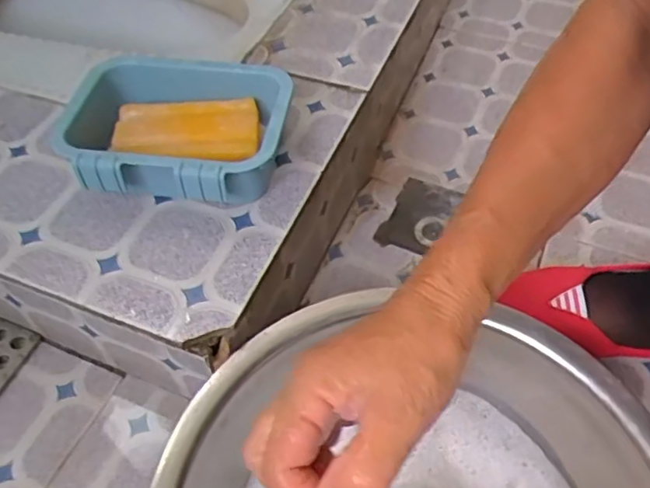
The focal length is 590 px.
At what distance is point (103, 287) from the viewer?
0.433 metres

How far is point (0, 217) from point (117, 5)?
0.484m

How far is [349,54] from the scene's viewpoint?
1.974 ft

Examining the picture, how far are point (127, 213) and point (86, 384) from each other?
0.153 meters

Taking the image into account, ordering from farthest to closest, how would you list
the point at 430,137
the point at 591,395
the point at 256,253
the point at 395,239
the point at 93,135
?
1. the point at 430,137
2. the point at 395,239
3. the point at 93,135
4. the point at 256,253
5. the point at 591,395

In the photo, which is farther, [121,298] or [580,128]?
[121,298]

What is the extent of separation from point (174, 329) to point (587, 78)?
0.300 m

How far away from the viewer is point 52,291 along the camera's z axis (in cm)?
43.1

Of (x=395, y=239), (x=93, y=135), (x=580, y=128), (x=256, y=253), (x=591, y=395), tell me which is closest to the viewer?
(x=580, y=128)

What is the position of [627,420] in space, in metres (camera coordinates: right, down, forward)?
(0.198, 0.116, 0.384)

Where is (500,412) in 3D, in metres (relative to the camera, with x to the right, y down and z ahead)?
(0.136, 0.131, 0.456)

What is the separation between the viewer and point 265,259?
1.456 ft

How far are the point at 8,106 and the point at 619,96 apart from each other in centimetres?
53.4

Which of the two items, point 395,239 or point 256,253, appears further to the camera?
point 395,239

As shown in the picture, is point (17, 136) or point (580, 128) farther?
point (17, 136)

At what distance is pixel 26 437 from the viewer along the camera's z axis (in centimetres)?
47.5

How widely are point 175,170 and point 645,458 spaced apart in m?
0.370

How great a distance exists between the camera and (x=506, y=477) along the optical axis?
1.424ft

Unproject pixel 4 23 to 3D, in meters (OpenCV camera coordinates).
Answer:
(-0.463, -0.319, 0.849)

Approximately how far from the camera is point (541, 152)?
1.008 feet

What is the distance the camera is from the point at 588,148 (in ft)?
1.044

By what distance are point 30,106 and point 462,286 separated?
48.0 centimetres

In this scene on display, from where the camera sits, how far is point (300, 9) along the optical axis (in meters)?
0.658
